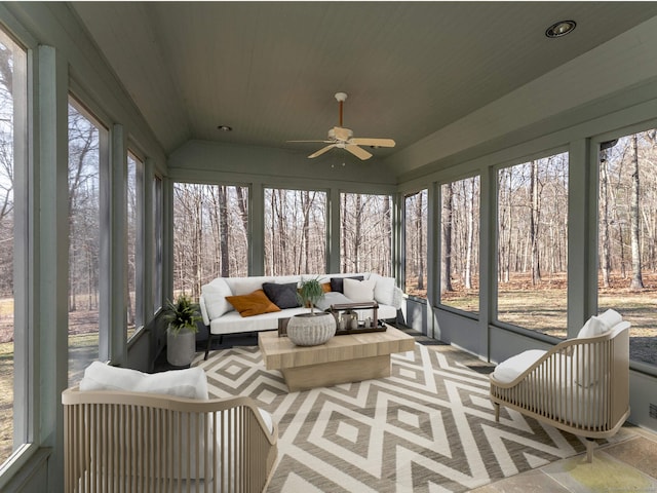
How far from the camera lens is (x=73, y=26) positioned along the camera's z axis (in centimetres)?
176

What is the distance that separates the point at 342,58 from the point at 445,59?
835 millimetres

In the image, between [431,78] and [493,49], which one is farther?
[431,78]

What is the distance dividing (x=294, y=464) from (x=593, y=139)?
11.6 feet

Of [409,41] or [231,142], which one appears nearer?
[409,41]

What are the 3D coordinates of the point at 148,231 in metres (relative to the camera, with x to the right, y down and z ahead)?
(-2.00, -0.17, 3.71)

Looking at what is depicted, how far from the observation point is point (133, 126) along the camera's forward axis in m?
3.00

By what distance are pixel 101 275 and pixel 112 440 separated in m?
1.65

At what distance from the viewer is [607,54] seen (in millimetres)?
2459

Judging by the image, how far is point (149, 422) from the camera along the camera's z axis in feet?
3.96

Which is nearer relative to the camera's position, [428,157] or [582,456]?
[582,456]

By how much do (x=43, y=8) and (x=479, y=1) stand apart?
231 cm

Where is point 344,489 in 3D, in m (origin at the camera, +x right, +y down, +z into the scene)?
(0.09, 1.37, 1.89)

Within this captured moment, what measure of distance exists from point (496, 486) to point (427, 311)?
3.29 metres

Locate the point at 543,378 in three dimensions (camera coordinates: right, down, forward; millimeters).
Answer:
(1463, 897, 2273)

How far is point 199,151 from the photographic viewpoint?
4941 millimetres

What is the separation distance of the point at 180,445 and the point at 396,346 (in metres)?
2.43

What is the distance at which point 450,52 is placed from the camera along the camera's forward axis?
8.61ft

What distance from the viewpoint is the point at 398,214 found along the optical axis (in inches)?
237

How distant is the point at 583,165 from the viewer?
2.99 metres

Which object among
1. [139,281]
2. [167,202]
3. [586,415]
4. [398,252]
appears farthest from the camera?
[398,252]

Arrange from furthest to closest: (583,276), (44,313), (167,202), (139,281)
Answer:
(167,202)
(139,281)
(583,276)
(44,313)

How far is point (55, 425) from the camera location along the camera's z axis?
159 cm
